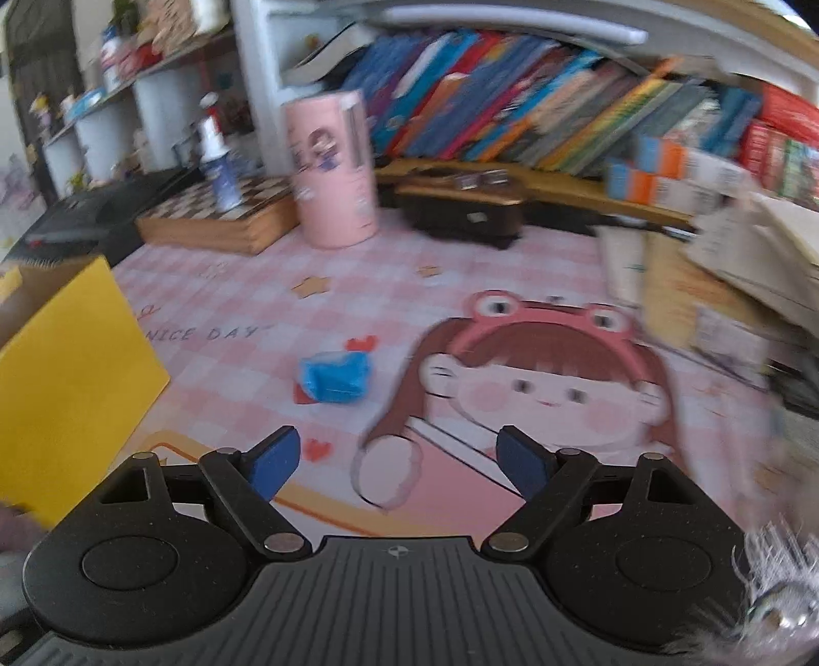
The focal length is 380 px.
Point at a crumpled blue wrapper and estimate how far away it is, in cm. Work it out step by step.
Position in the image: (336, 379)
Edge pixels: (298, 378), (370, 376)
Size in the image = √((370 − 298)² + (378 − 376)²) = 72 px
Real size ≈ 4.4 cm
Distance from the camera = focal length × real size ÷ size in the image = 380 × 4.4 ÷ 72 = 23.2 cm
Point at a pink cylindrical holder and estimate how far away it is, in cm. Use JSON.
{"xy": [333, 169], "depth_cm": 33.0}
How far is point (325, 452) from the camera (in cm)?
20.9
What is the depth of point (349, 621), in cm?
3.9
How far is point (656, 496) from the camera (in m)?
0.070
